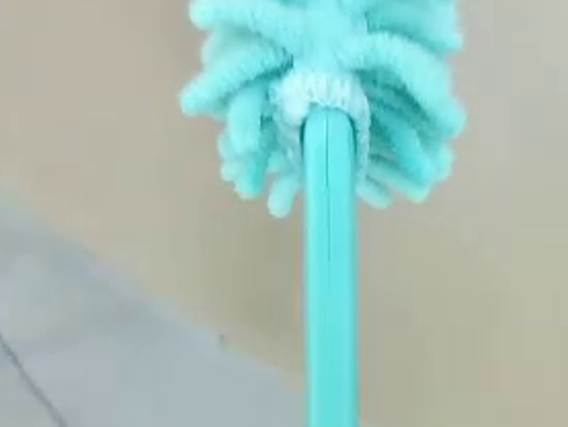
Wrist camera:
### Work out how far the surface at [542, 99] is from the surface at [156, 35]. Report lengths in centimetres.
26.4 centimeters

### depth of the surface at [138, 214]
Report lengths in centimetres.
52.5 centimeters

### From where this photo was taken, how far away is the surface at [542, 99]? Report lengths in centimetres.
47.2 centimeters

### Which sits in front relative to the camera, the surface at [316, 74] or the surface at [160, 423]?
the surface at [316, 74]

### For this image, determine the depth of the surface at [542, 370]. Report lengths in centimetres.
50.2 centimeters

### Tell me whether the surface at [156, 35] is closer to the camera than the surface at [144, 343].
yes

